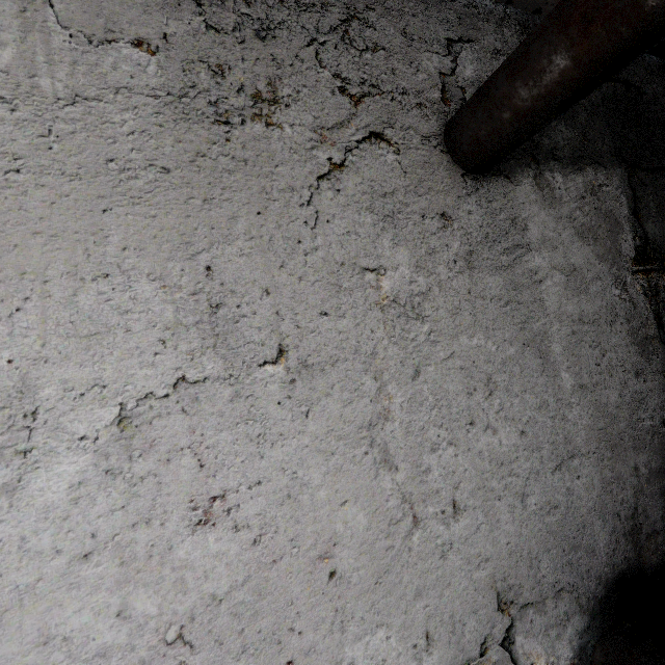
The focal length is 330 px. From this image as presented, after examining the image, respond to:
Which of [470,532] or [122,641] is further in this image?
[470,532]

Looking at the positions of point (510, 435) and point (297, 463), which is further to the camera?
point (510, 435)

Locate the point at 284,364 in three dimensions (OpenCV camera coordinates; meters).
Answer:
(-0.31, 0.21, 2.17)

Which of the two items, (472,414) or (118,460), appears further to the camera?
(472,414)

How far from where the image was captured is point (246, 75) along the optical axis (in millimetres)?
2371

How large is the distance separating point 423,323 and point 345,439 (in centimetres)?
107

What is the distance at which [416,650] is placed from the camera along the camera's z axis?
2.21 metres

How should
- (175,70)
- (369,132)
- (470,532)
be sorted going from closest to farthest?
(175,70) < (470,532) < (369,132)

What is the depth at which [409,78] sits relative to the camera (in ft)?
9.66

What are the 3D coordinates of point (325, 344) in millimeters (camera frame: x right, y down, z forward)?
(-47, 82, 2291)

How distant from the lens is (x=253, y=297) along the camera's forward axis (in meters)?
2.16

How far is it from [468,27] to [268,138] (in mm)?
2658

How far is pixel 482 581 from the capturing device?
8.09ft

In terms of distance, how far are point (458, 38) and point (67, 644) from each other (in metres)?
5.31

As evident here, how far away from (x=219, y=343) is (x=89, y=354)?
2.19 feet

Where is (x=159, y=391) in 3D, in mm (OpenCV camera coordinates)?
(-982, 333, 1887)

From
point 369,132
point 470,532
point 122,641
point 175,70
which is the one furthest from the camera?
point 369,132

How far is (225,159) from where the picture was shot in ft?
7.30

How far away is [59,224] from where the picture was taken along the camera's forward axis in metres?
1.83

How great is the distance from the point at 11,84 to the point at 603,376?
16.5 feet

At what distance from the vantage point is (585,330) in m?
3.31

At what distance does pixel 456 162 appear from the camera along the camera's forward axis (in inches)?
117

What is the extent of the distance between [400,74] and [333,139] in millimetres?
1039
